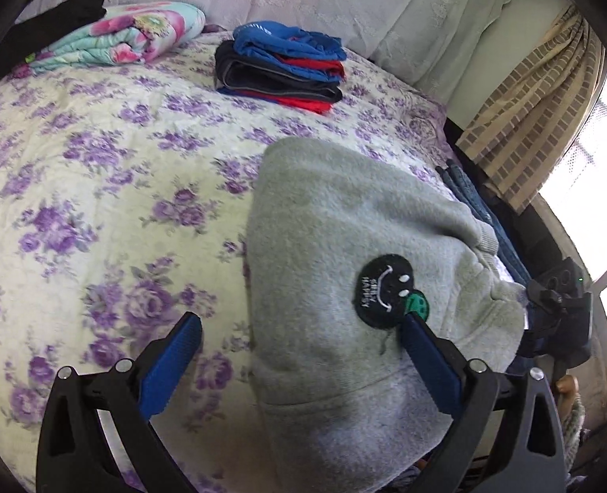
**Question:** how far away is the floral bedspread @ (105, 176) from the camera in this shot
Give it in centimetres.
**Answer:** 13.9 cm

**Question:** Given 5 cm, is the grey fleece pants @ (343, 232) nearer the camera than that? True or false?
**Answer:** False

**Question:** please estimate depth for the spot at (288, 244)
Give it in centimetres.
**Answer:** 11.5 cm

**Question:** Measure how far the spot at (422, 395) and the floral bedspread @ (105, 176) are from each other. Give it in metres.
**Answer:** 0.257 m

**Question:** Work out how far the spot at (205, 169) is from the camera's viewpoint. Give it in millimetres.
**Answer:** 202 mm

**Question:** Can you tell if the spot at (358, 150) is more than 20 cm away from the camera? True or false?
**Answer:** True

